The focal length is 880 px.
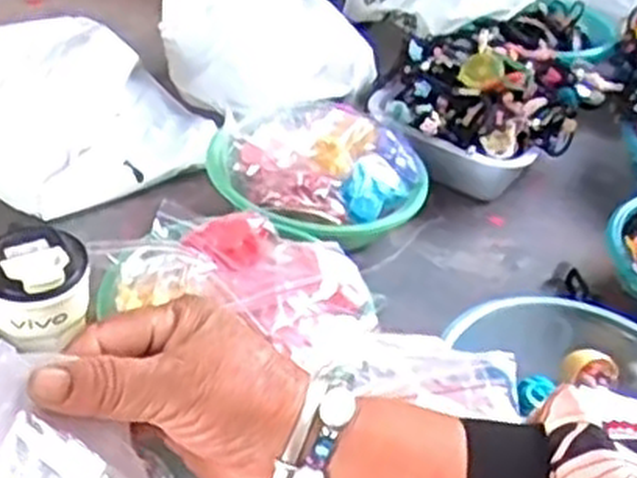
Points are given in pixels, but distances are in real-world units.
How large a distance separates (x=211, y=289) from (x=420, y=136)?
1.279 feet

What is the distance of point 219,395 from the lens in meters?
0.323

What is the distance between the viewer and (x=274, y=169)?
0.940 metres

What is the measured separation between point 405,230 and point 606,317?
0.248 metres

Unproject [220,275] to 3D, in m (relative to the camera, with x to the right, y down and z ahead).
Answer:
(-0.085, 0.032, 0.761)

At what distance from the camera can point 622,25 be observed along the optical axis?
1.327 metres

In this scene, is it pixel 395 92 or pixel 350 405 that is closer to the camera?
pixel 350 405

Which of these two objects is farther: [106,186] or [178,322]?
[106,186]

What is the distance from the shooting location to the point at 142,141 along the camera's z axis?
106.1cm

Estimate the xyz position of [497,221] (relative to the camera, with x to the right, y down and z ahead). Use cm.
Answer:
(21.6, -2.2, 107.7)

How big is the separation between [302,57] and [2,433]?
88.5 cm

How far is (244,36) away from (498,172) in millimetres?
373

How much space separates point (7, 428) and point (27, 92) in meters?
0.861

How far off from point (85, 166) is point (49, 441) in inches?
29.06

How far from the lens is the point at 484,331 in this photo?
85.0 cm

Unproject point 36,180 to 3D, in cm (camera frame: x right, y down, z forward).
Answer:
(-32.0, -6.6, 99.3)

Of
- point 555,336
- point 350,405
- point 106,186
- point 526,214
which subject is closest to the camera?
point 350,405

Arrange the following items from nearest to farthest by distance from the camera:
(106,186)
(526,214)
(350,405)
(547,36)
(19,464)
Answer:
(19,464) < (350,405) < (106,186) < (526,214) < (547,36)

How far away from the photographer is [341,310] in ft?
2.537

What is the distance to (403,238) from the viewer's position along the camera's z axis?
0.992m

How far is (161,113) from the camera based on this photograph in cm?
112.4

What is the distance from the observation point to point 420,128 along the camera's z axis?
1052 mm

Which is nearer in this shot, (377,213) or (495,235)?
(377,213)
